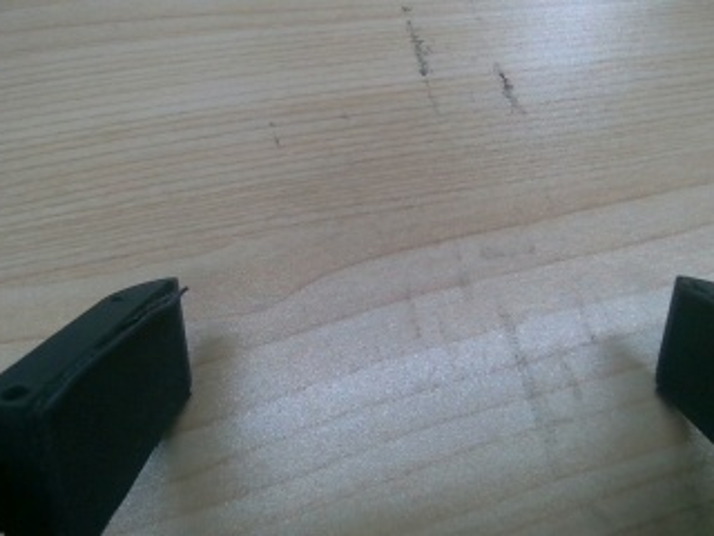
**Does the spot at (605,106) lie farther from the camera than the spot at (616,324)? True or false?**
true

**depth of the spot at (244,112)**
13.3 cm

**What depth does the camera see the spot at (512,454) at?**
9.6 cm

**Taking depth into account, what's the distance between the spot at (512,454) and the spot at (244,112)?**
10.7 cm

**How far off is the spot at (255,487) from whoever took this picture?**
9.5 cm

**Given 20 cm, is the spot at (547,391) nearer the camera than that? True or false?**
true

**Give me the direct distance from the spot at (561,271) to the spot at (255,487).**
8.1 cm

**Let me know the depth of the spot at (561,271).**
11.1 cm

